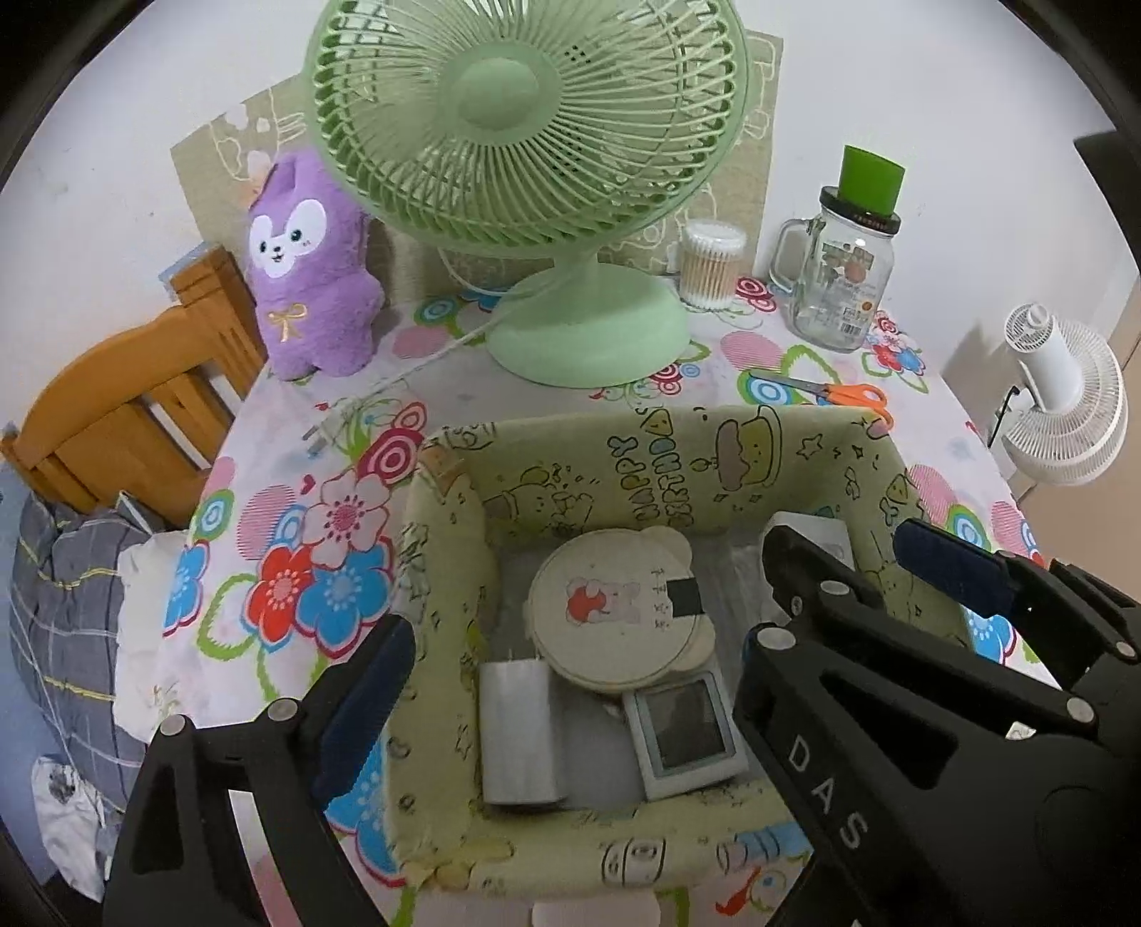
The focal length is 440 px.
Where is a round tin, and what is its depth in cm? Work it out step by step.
Pixel: (614, 614)
Edges: (527, 635), (697, 587)
Size in the image = sqrt((697 - 527)^2 + (635 - 587)^2) = 177 px
True size ≈ 7.5 cm
Distance = focal length * true size / size in the image = 440 * 7.5 / 177 = 18.6 cm
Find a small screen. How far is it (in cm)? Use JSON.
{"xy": [689, 735], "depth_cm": 15.6}
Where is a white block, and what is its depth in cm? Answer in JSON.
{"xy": [518, 735], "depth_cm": 14.3}
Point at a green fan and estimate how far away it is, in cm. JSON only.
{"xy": [528, 122], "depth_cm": 13.0}
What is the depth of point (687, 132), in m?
0.14
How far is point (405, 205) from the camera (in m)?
0.18
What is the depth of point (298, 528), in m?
0.26
